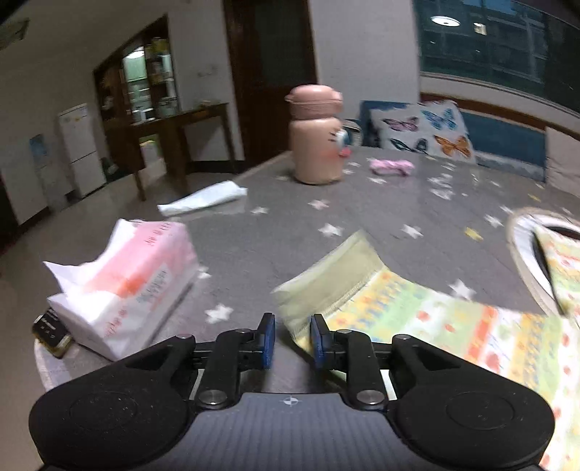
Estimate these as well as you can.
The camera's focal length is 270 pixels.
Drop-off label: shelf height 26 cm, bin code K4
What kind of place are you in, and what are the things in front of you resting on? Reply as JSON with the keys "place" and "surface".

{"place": "indoor room", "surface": "dark grey fabric"}

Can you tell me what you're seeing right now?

I see my black gripper at a pale, colourfully patterned cloth in a room, with a pink pack, a pink jar and a cushion further back.

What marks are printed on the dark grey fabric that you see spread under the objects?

Small white stars

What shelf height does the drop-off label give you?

The label gives a shelf height of 26 cm.

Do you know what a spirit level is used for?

A spirit level is used to check whether a surface is perfectly horizontal or vertical.

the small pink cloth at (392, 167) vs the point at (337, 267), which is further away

the small pink cloth

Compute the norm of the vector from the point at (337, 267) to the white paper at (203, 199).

28.3 centimeters

